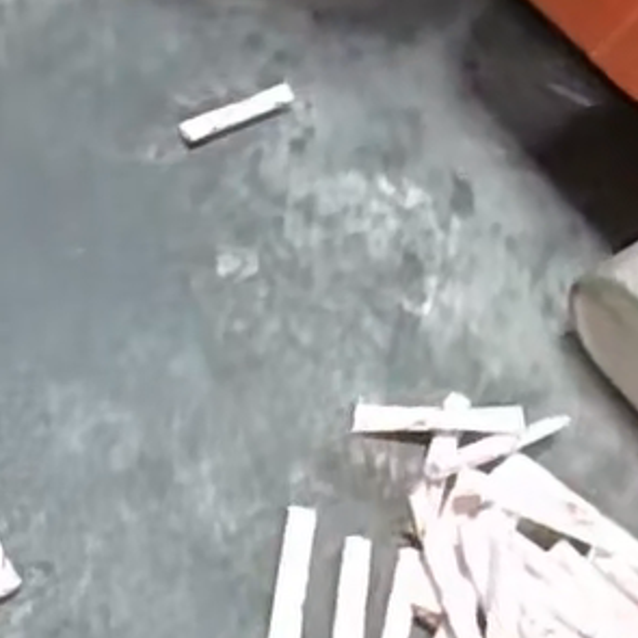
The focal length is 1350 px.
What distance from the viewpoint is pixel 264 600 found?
23.6cm

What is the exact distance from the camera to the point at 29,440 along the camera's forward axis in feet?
0.789

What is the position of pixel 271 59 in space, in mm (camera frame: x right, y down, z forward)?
(-10, -57, 293)

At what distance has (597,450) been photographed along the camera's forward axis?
26.3cm

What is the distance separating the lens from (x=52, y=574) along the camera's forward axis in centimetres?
23.1

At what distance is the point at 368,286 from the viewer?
0.269 meters

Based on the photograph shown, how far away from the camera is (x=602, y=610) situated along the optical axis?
242 mm

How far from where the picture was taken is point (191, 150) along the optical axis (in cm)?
27.7

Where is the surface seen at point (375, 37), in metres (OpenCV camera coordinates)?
(0.012, -0.063, 0.301)

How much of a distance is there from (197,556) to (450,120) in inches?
4.37

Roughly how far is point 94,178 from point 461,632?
0.368ft

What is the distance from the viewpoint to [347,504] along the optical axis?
0.809 feet

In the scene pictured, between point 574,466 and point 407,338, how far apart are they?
0.127 feet

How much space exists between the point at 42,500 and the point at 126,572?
1.9 cm

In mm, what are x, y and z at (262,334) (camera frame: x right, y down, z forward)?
(-11, 3, 260)

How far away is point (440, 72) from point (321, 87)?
0.088 ft

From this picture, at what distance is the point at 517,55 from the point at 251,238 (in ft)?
0.254

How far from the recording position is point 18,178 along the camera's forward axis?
0.266 meters
